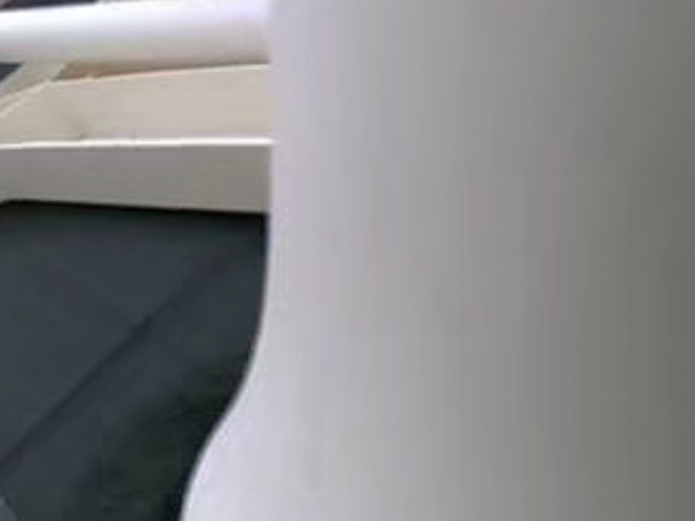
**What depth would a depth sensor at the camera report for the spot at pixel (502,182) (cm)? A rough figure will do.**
7 centimetres.

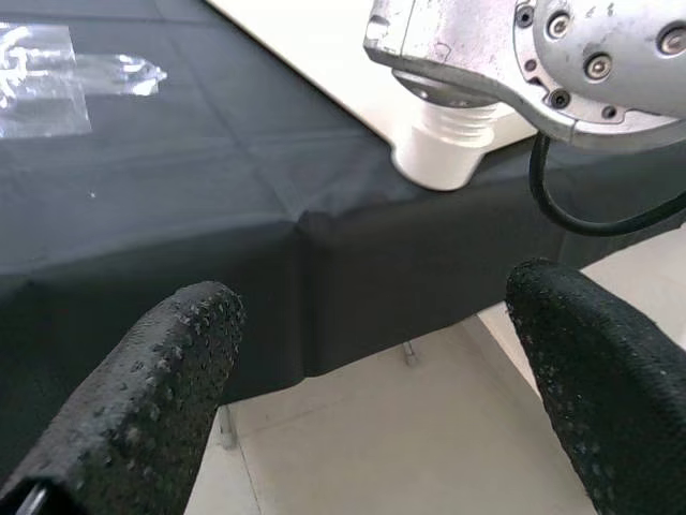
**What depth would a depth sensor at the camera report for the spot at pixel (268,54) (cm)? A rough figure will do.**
37 centimetres.

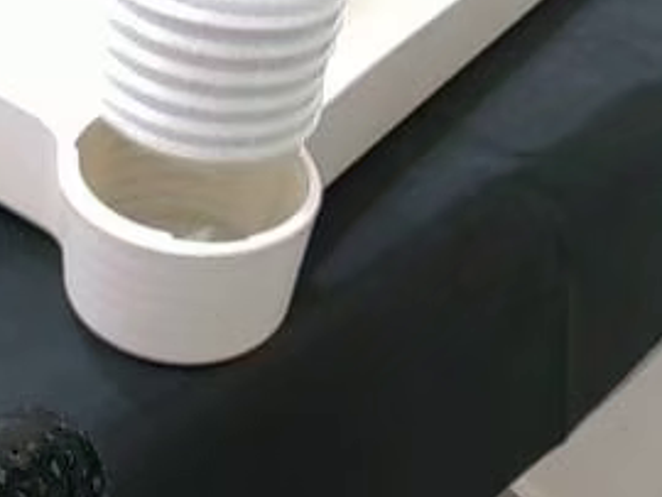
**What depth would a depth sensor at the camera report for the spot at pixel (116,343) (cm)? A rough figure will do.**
22 centimetres.

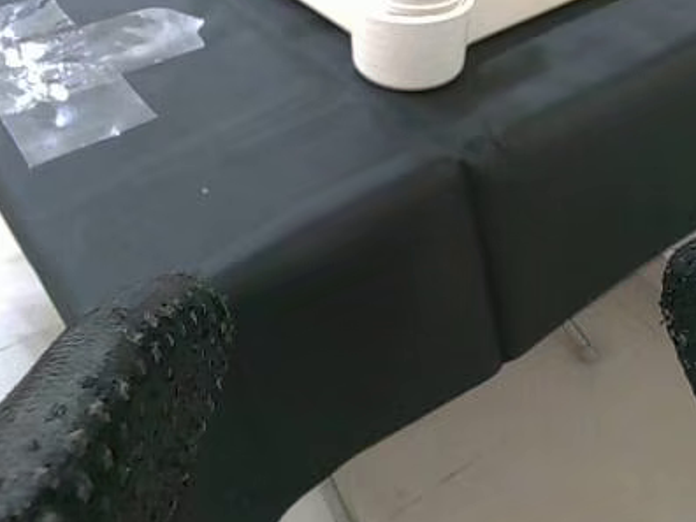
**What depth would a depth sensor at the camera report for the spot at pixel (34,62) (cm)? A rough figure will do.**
35 centimetres.

